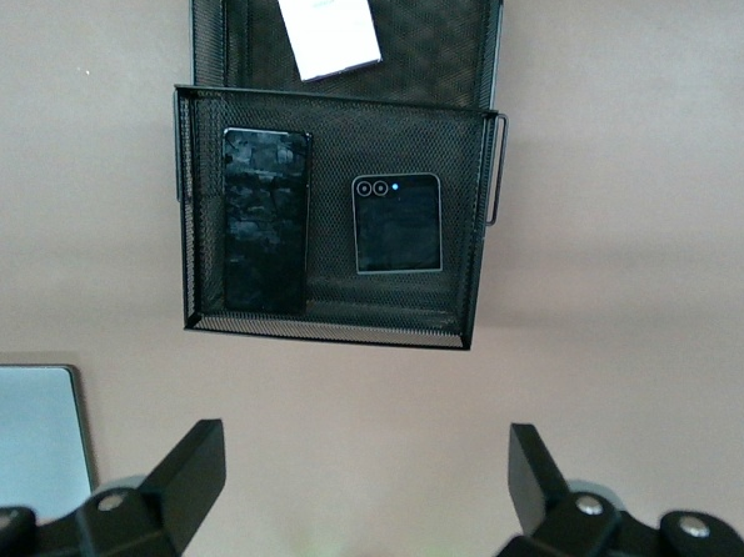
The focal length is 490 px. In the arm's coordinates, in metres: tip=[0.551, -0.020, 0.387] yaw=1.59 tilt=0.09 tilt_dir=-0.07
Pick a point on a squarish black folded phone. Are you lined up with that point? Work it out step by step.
Squarish black folded phone: pixel (397, 222)
Going straight down, the gripper lands at: (389, 269)
Offset right in the image ≈ 0.007 m
Offset up in the image ≈ 0.039 m
Image right, in the arm's axes = (cos(yaw), sin(yaw)) = (cos(1.59), sin(1.59)) = (-0.019, 1.000)
Image up, in the arm's axes = (-sin(yaw), cos(yaw)) = (-1.000, -0.019)
Move = offset right · image right + offset up · image up = 0.007 · (-0.019, 1.000) + 0.039 · (-1.000, -0.019) = (-0.039, 0.006) m
Target = tip + move = (0.551, -0.020) + (-0.039, 0.006) = (0.512, -0.014) m
Distance to move = √((-0.039)² + 0.006²) = 0.039 m
Lined up (within 0.02 m)? 0.039 ≥ 0.02, so no
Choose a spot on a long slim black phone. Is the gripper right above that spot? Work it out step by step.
Long slim black phone: pixel (265, 220)
Going straight down, the gripper lands at: (389, 269)
Offset right in the image ≈ -0.105 m
Offset up in the image ≈ 0.040 m
Image right, in the arm's axes = (cos(yaw), sin(yaw)) = (cos(1.59), sin(1.59)) = (-0.019, 1.000)
Image up, in the arm's axes = (-sin(yaw), cos(yaw)) = (-1.000, -0.019)
Move = offset right · image right + offset up · image up = -0.105 · (-0.019, 1.000) + 0.040 · (-1.000, -0.019) = (-0.038, -0.106) m
Target = tip + move = (0.551, -0.020) + (-0.038, -0.106) = (0.513, -0.126) m
Distance to move = √((-0.038)² + (-0.106)²) = 0.113 m
Lined up (within 0.02 m)? 0.113 ≥ 0.02, so no
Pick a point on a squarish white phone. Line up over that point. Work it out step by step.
Squarish white phone: pixel (329, 18)
Going straight down, the gripper lands at: (389, 269)
Offset right in the image ≈ -0.055 m
Offset up in the image ≈ 0.220 m
Image right, in the arm's axes = (cos(yaw), sin(yaw)) = (cos(1.59), sin(1.59)) = (-0.019, 1.000)
Image up, in the arm's axes = (-sin(yaw), cos(yaw)) = (-1.000, -0.019)
Move = offset right · image right + offset up · image up = -0.055 · (-0.019, 1.000) + 0.220 · (-1.000, -0.019) = (-0.219, -0.059) m
Target = tip + move = (0.551, -0.020) + (-0.219, -0.059) = (0.332, -0.079) m
Distance to move = √((-0.219)² + (-0.059)²) = 0.227 m
Lined up already (within 0.02 m)? 0.227 ≥ 0.02, so no
